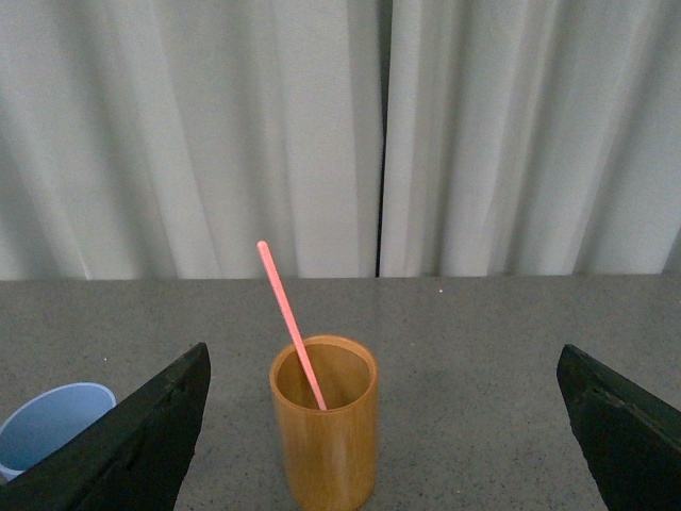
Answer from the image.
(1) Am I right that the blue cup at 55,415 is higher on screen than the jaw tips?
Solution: No.
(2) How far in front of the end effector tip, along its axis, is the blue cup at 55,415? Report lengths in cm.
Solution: 15.0 centimetres in the pointing direction.
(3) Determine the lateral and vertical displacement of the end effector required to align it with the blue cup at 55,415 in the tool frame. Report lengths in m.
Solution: You'd move 0.235 metres left and 0.203 metres down.
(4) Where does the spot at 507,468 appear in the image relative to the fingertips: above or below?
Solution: In the image, the spot at 507,468 is below the fingertips.
